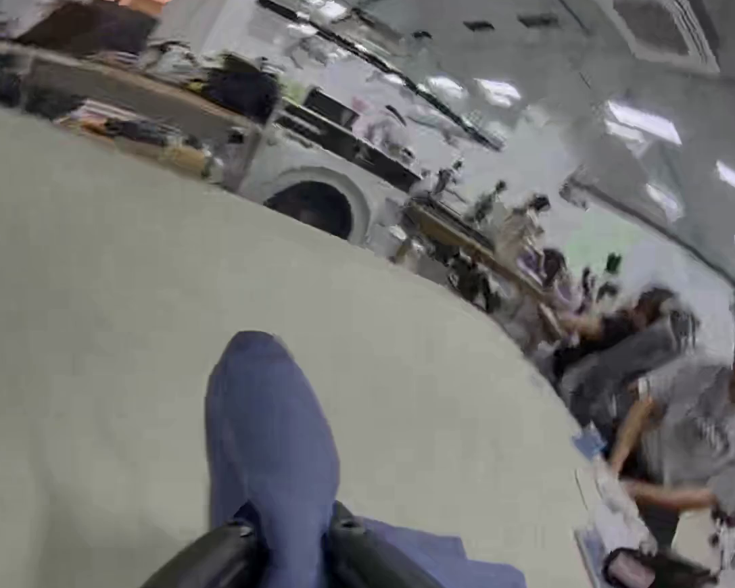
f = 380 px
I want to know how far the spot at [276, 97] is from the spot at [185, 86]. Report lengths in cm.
It comes to 30.3 cm.

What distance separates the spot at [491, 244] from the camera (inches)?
67.4 in or so.

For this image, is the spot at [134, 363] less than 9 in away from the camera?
no

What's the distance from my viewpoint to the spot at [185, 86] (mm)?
Roughly 1045 mm.

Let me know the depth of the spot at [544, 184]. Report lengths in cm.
647.5 cm from the camera.

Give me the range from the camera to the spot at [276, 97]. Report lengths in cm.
Close to 114.9 cm.

